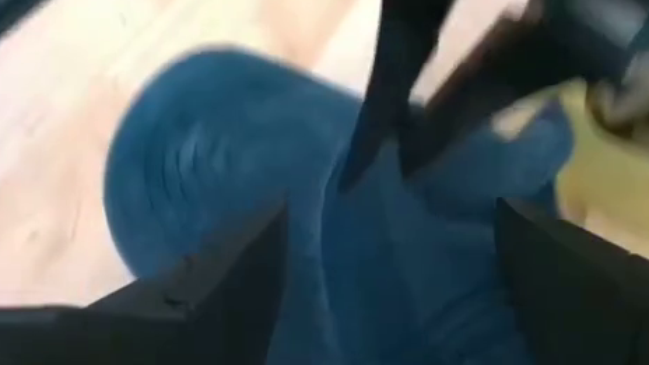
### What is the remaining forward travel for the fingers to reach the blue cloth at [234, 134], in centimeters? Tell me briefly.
Still 4.1 centimetres.

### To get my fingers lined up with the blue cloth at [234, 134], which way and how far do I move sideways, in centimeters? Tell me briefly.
Close to 5.0 centimetres to the left.

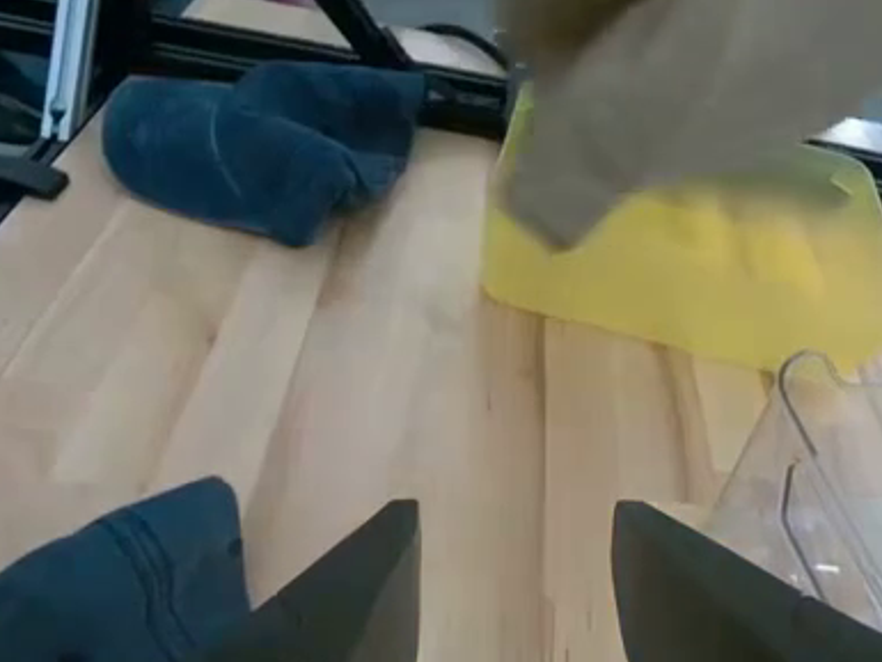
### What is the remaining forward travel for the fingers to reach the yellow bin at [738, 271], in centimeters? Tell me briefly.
Still 31.8 centimetres.

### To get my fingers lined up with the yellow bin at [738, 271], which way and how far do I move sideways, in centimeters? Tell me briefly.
Close to 14.4 centimetres to the right.

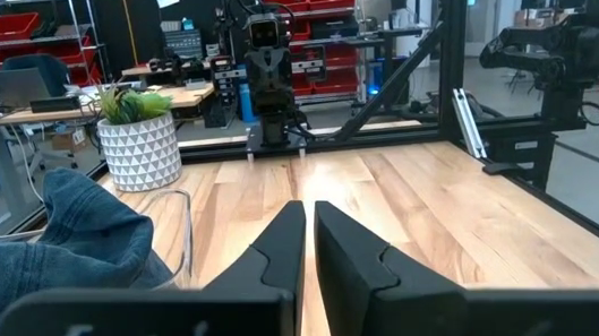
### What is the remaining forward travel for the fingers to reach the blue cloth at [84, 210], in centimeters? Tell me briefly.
Still 16.7 centimetres.

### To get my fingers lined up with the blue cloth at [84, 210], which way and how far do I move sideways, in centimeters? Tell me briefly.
Close to 16.8 centimetres to the left.

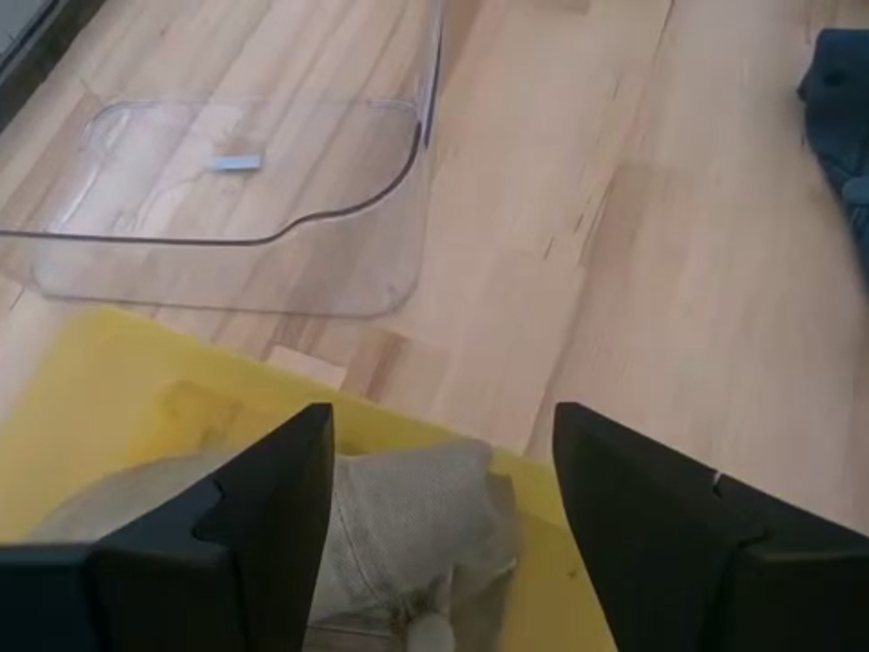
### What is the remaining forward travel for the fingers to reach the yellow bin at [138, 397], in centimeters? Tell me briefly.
Still 17.4 centimetres.

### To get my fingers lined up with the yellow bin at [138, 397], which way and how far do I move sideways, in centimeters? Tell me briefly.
Close to 14.3 centimetres to the left.

